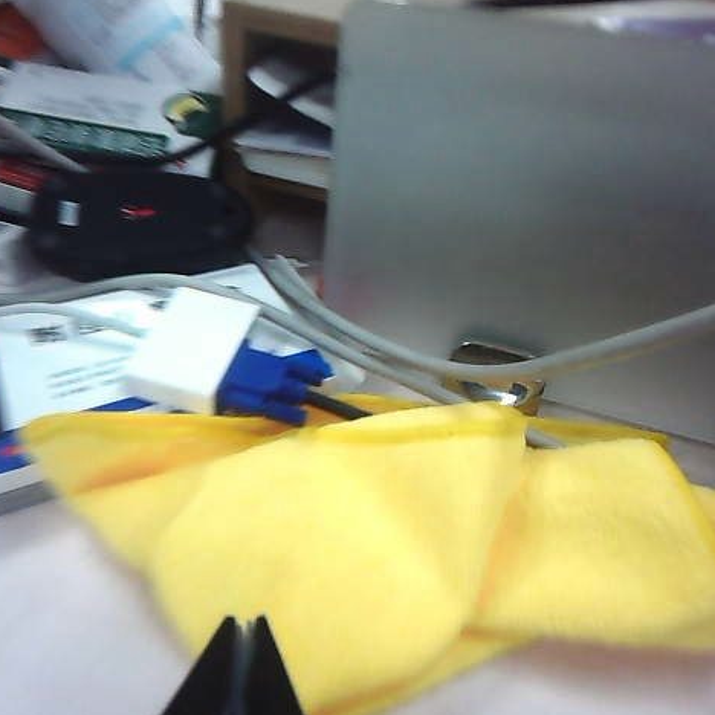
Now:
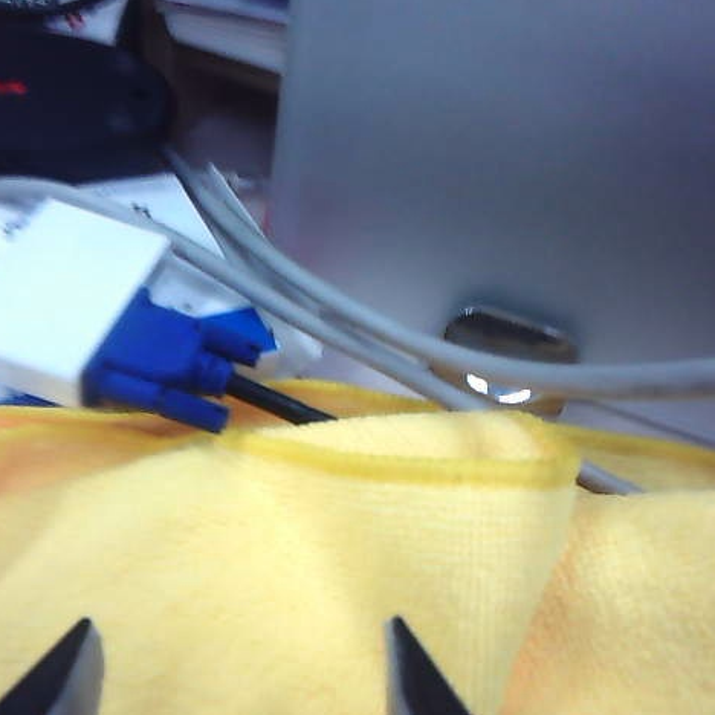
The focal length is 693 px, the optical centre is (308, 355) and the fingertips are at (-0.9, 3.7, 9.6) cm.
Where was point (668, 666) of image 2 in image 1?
[589, 543]
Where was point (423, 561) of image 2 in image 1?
[433, 488]
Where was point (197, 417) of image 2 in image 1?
[287, 416]
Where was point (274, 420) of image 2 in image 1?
[336, 418]
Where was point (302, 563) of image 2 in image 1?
[360, 498]
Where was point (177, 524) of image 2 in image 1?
[282, 480]
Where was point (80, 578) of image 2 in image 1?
[224, 514]
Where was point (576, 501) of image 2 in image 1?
[530, 452]
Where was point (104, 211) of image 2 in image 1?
[215, 291]
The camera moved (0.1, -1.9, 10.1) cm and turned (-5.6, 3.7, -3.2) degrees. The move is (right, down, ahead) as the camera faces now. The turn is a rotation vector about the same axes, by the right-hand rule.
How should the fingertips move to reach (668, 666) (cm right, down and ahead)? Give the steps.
In image 1: (589, 543)
Lens distortion: small
Corrected for the turn = (589, 543) rotated by (5.6, -3.7, 3.2) degrees = (524, 482)
Shift in y = 482 - 666 = -184 px
Pixels from centre = 482 - 355 = 127 px
Depth = (focal length · move down - pixels from centre · move ahead) / shift = (693 · (-1.9) - 127 · 10.1) / (-184) = (-1316.7 - 1282.7) / (-184) = -2599.4 / (-184) = 14.1 cm
Right of the camera = (x - centre x) · depth / focal length = (668 - 308) · 14.1 / 693 = 7.3 cm
Down from the camera = (y - centre y) · depth / focal length = (666 - 355) · 14.1 / 693 = 6.3 cm
Offset = (right, down, depth) - fingertips = (7.3, 6.3, 14.1) - (-0.9, 3.7, 9.6) = (8.2, 2.6, 4.5) cm
Is that point where the fingertips would close? no
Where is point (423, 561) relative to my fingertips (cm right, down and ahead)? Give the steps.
In image 1: (433, 488)
Lens distortion: small
Corrected for the turn = (433, 488) rotated by (5.6, -3.7, 3.2) degrees = (380, 423)
Shift in y = 423 - 561 = -138 px
Pixels from centre = 423 - 355 = 68 px
Depth = (focal length · move down - pixels from centre · move ahead) / shift = (693 · (-1.9) - 68 · 10.1) / (-138) = (-1316.7 - 686.8) / (-138) = -2003.5 / (-138) = 14.5 cm
Right of the camera = (x - centre x) · depth / focal length = (423 - 308) · 14.5 / 693 = 2.4 cm
Down from the camera = (y - centre y) · depth / focal length = (561 - 355) · 14.5 / 693 = 4.3 cm
Offset = (right, down, depth) - fingertips = (2.4, 4.3, 14.5) - (-0.9, 3.7, 9.6) = (3.3, 0.6, 4.9) cm
Is that point where the fingertips would close? no
